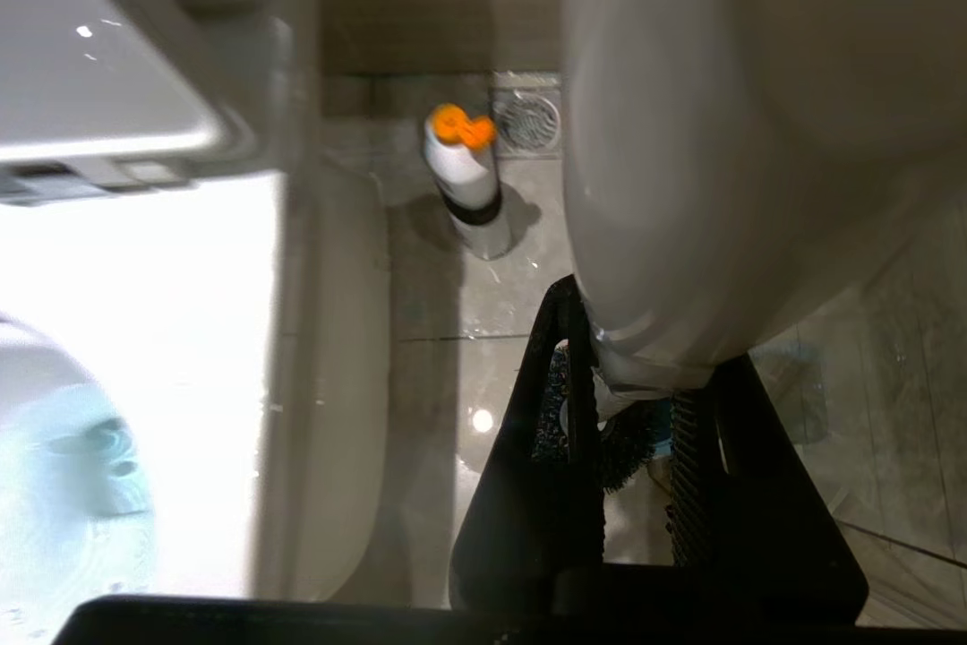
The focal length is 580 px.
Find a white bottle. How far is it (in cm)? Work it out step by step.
Position in the image: (459, 135)
Endpoints: (439, 186), (497, 177)
Apparent size = √((497 − 439)² + (186 − 177)²) = 59 px
Actual size ≈ 5.6 cm
Distance = focal length × actual size / apparent size = 580 × 5.6 / 59 = 55.1 cm
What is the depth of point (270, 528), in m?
0.305
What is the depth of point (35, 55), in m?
0.218
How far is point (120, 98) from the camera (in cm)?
24.2
